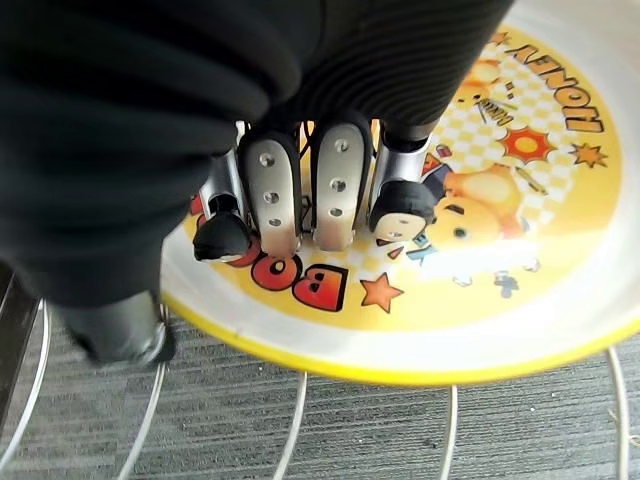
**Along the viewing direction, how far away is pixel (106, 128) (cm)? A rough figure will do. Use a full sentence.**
From the viewpoint of this photo, pixel (106, 128) is 6 cm away.

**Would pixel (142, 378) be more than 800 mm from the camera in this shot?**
No.

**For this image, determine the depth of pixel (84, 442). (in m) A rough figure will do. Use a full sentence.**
Seen from the camera, pixel (84, 442) lies at a depth of 0.51 m.

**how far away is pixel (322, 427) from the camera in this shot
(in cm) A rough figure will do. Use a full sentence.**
The camera is separated from pixel (322, 427) by 49 cm.

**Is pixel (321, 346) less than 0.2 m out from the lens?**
Yes.

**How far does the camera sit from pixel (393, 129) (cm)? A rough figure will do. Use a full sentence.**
Measured from the camera, pixel (393, 129) is 9 cm away.

